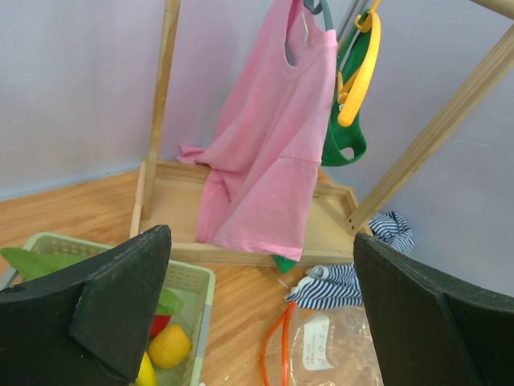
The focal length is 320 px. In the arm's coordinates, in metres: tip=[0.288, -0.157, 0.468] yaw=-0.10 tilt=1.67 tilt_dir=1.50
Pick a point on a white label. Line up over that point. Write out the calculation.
White label: pixel (315, 329)
Going straight down, the gripper lands: below the picture
Offset right in the picture: about 0.203 m
Offset up in the picture: about 0.128 m
Picture right, in the arm's axes = (cos(yaw), sin(yaw)) = (cos(-0.10), sin(-0.10)) = (0.995, -0.100)
Picture up, in the arm's axes = (-sin(yaw), cos(yaw)) = (0.100, 0.995)
Move = offset right * picture right + offset up * picture up = 0.203 * (0.995, -0.100) + 0.128 * (0.100, 0.995) = (0.215, 0.107) m
Goal = tip + move = (0.288, -0.157) + (0.215, 0.107) = (0.503, -0.050) m
Length of the move = sqrt(0.215^2 + 0.107^2) = 0.240 m
Lined up before the move (within 0.02 m)? 0.240 >= 0.02, so no
